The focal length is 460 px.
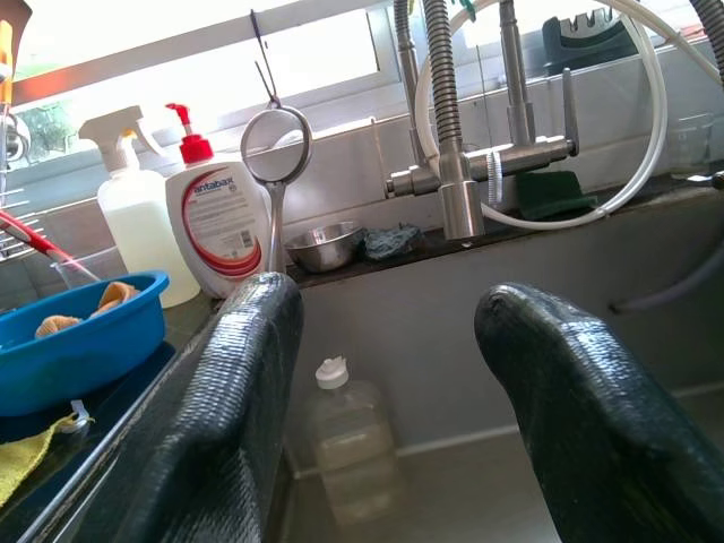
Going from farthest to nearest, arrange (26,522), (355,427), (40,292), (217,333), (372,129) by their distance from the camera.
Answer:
(40,292)
(372,129)
(355,427)
(26,522)
(217,333)

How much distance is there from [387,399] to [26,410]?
32.5cm

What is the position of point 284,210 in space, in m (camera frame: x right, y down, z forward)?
(-0.095, -0.064, 0.500)

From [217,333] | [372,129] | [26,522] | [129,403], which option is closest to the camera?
[217,333]

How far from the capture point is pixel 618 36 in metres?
0.480

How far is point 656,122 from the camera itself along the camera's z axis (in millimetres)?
455

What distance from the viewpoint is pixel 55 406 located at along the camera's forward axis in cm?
31.0

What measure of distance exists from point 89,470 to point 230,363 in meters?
0.237

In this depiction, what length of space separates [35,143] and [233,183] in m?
0.335

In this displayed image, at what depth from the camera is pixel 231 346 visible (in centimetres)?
6.5

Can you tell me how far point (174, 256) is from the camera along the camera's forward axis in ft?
1.538

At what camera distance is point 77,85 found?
1.608 feet

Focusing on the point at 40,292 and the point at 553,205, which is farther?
the point at 40,292

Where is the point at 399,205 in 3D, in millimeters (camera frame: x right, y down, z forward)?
(32, -70, 500)

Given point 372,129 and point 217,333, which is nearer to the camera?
point 217,333

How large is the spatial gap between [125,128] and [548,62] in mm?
461

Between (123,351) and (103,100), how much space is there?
0.361m

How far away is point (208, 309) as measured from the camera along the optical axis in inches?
17.60

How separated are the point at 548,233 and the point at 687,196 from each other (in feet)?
0.445

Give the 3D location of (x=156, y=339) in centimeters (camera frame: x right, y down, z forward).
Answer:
(-17.1, 5.6, 36.1)

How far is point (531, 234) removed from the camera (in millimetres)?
439

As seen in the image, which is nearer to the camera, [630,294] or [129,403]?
[129,403]

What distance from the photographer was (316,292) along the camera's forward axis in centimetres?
46.1
